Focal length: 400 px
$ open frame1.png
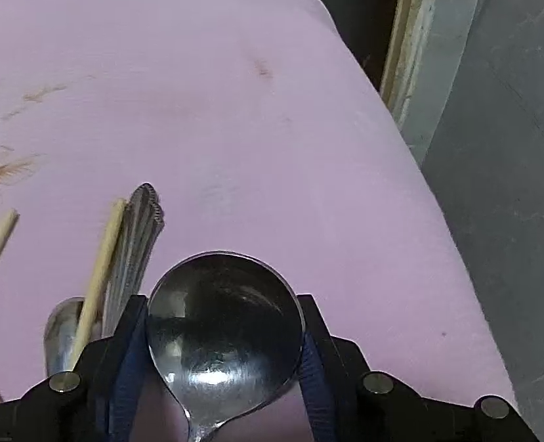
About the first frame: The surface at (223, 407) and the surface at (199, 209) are 3 inches apart.
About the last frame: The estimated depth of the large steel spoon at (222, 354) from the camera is 4 inches.
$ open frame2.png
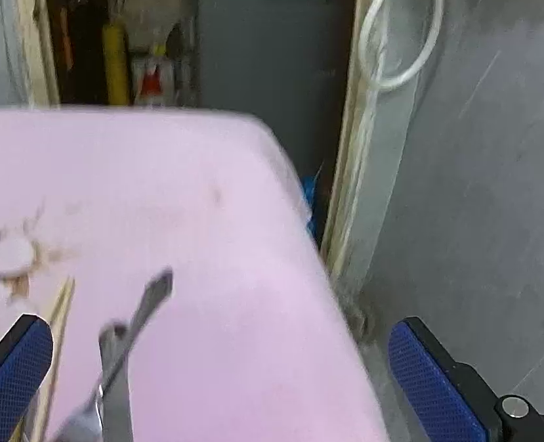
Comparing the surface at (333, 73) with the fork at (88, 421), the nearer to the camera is the fork at (88, 421).
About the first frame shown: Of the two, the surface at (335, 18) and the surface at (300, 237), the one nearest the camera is the surface at (300, 237).
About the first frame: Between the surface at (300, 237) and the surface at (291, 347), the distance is 2 inches.
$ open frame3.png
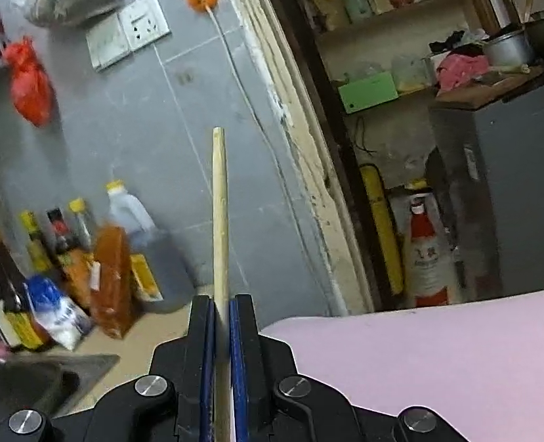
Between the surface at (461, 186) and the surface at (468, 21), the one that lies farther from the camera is the surface at (468, 21).
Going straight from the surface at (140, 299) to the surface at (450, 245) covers 51 inches.
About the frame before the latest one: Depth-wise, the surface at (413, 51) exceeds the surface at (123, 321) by 21 inches.
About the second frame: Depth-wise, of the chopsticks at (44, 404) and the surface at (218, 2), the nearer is the chopsticks at (44, 404).
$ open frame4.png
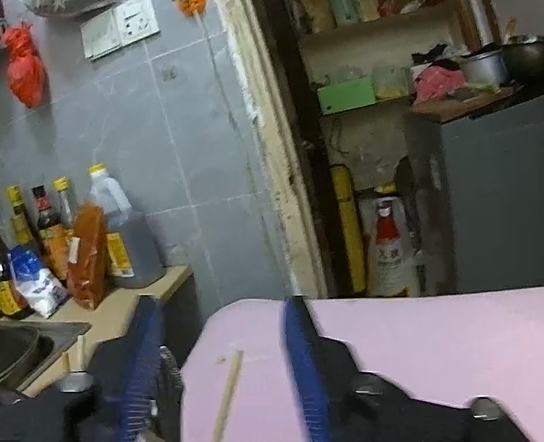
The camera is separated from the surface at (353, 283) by 70 inches.
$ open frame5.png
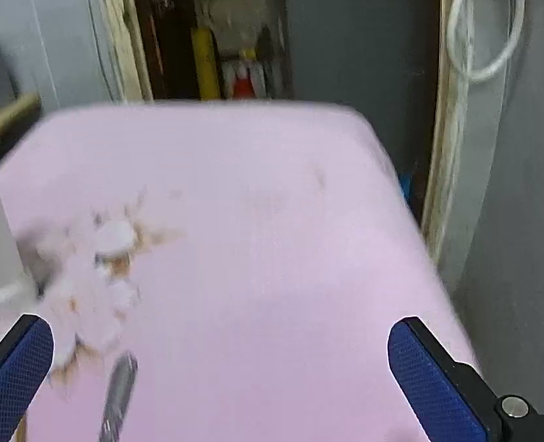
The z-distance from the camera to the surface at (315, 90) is 46 inches.
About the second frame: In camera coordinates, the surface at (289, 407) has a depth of 9 inches.
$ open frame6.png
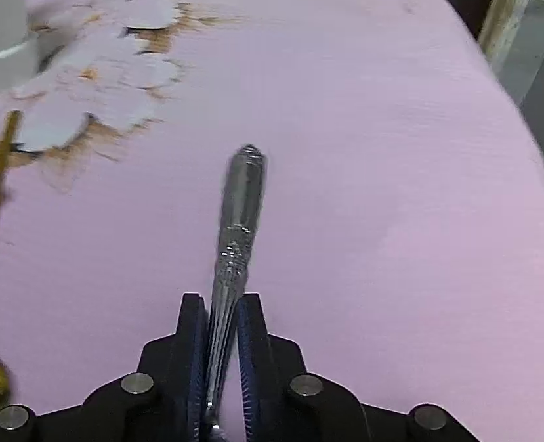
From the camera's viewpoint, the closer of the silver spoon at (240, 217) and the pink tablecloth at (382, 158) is the silver spoon.
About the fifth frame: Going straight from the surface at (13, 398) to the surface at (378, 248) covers 10 inches.
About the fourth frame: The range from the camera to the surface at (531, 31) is 42 inches.
